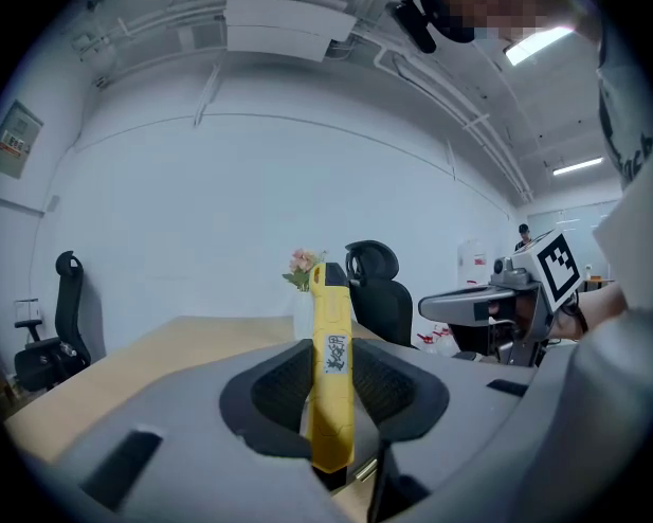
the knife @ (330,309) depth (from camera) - 0.12 m.
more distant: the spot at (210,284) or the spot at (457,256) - The spot at (457,256).
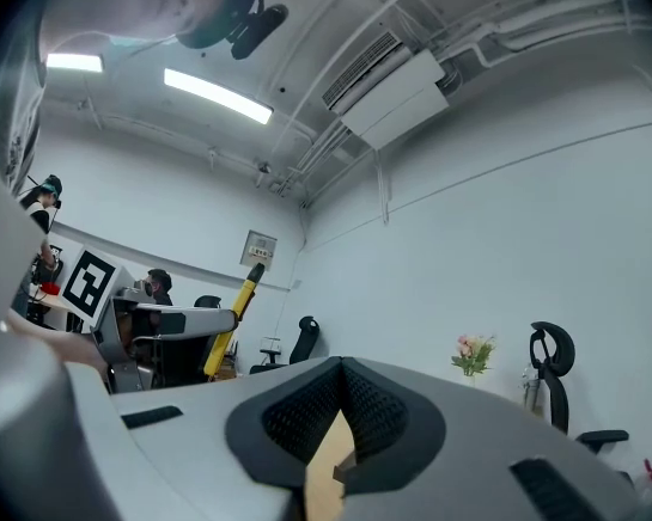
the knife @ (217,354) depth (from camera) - 0.18 m.
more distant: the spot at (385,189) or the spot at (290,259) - The spot at (290,259).
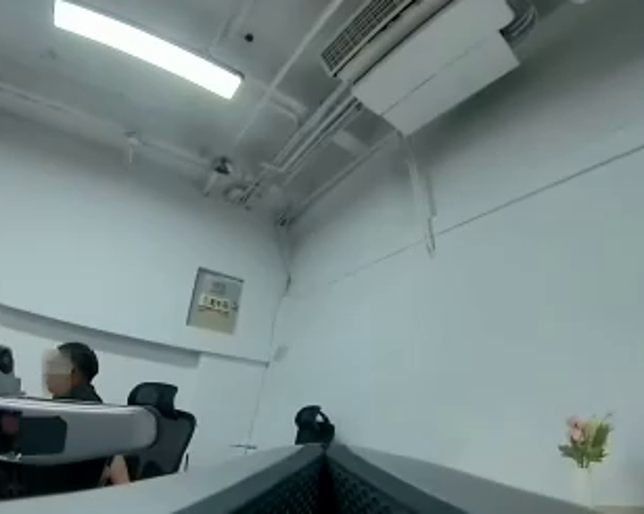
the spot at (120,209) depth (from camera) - 2.57 m.
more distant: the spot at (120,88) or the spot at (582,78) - The spot at (120,88).
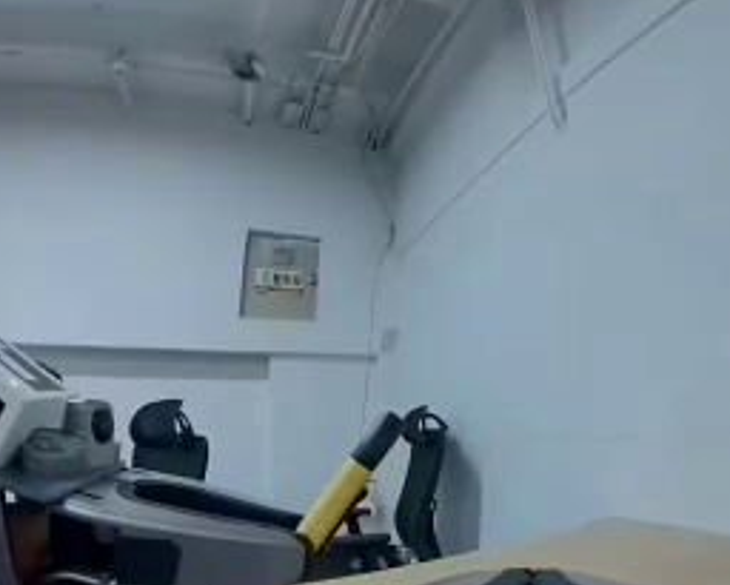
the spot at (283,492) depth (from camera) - 2.53 m.
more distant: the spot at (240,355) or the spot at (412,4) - The spot at (240,355).
